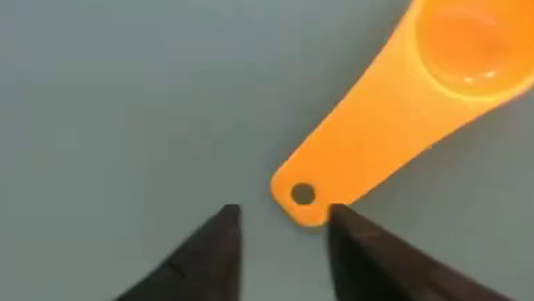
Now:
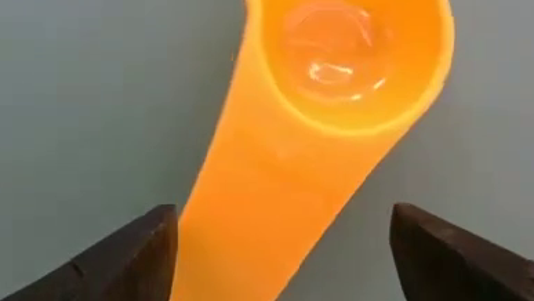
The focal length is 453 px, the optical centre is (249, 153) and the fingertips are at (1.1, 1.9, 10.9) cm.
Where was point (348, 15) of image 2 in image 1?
[482, 22]
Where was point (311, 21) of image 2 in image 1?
[454, 20]
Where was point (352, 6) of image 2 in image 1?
[487, 16]
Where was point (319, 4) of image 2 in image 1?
[463, 10]
